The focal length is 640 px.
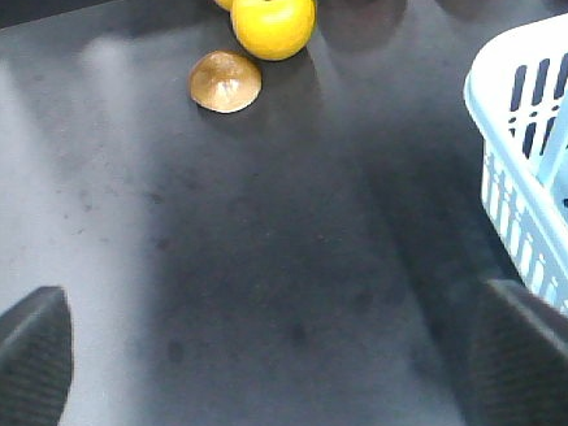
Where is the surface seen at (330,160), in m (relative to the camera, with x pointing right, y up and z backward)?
(0.041, 0.046, -0.565)

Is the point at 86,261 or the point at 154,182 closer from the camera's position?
the point at 86,261

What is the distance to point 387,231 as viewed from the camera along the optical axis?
0.519m

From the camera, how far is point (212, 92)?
23.84 inches

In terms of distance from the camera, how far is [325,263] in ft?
1.677

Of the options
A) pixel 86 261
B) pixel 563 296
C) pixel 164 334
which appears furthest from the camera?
pixel 86 261

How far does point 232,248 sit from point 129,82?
0.233m

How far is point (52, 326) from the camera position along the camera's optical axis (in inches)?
4.35

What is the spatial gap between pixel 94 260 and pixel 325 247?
0.633ft

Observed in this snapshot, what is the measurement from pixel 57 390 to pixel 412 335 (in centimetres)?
38.4

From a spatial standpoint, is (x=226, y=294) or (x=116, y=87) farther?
(x=116, y=87)

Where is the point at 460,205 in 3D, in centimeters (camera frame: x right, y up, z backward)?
(14.2, 0.6, -52.3)

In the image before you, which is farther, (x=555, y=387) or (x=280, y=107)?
(x=280, y=107)

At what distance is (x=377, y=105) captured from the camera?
0.590 metres

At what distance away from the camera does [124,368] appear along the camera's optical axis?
48.9cm

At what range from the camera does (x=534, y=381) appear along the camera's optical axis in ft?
0.334

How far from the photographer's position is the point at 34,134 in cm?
63.0

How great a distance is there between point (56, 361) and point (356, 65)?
0.546m

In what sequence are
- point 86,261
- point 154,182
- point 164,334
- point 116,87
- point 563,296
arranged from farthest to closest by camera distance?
1. point 116,87
2. point 154,182
3. point 86,261
4. point 164,334
5. point 563,296

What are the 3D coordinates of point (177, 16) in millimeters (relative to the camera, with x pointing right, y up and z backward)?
(-117, 217, -697)

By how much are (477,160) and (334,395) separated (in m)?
0.230

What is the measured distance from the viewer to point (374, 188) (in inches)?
21.36

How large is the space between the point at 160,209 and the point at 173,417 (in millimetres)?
177
